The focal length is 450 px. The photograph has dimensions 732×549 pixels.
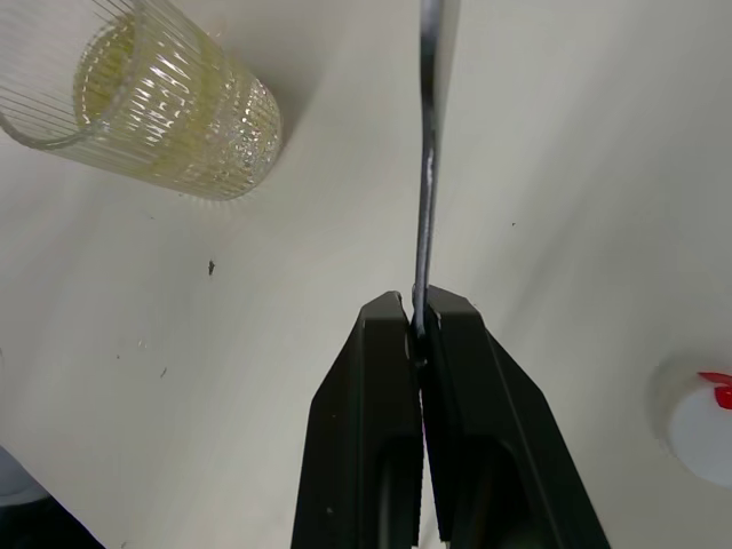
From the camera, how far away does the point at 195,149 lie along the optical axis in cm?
18.5

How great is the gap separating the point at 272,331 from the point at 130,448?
0.102 meters

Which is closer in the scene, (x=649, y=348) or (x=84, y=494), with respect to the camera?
(x=649, y=348)

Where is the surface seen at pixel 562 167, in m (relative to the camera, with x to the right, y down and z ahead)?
(0.083, -0.044, 0.187)

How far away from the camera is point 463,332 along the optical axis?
0.248 ft

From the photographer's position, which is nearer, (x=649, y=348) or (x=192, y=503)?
(x=649, y=348)

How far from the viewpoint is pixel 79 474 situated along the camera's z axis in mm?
241

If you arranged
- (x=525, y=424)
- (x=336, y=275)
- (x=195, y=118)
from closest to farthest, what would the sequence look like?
(x=525, y=424) < (x=195, y=118) < (x=336, y=275)

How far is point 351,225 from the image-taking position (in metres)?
0.210

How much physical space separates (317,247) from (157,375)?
109 millimetres

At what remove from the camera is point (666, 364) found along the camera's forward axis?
17.2 cm

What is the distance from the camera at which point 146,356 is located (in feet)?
0.772

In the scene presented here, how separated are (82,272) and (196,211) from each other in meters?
0.078

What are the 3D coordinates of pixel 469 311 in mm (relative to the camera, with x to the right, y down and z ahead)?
(19, 7, 82)

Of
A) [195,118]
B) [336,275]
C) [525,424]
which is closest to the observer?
[525,424]

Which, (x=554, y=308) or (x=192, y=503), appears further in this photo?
(x=192, y=503)

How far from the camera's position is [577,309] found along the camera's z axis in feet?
0.597

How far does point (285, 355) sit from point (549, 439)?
16.7 cm

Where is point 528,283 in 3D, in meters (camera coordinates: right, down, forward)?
(0.069, 0.005, 0.188)

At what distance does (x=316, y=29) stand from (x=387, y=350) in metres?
0.202

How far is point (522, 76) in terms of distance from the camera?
19.3 centimetres

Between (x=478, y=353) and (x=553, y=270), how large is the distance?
130 millimetres

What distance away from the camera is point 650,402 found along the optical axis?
17.2cm
